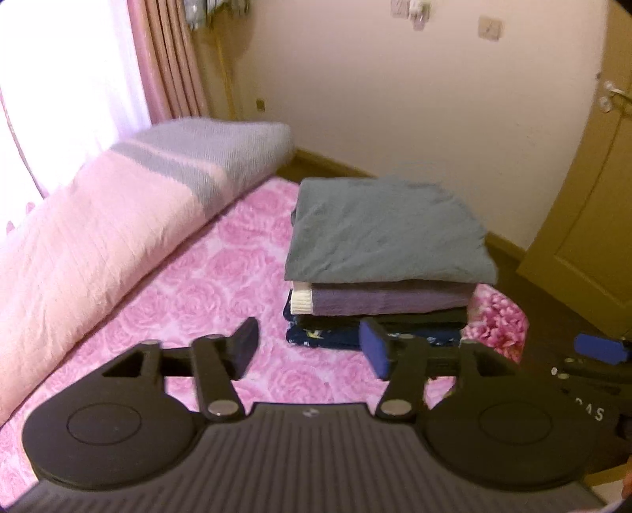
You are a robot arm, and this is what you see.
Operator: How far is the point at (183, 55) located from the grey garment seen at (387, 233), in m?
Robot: That's roughly 1.706m.
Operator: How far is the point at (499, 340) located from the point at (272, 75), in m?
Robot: That's roughly 1.881m.
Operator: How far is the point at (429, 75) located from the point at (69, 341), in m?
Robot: That's roughly 1.656m.
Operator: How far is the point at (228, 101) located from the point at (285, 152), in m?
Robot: That's roughly 1.372m.
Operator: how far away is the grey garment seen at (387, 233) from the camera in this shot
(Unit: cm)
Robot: It's roughly 44.9cm from the lens.
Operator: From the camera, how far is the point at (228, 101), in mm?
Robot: Looks like 1882mm.
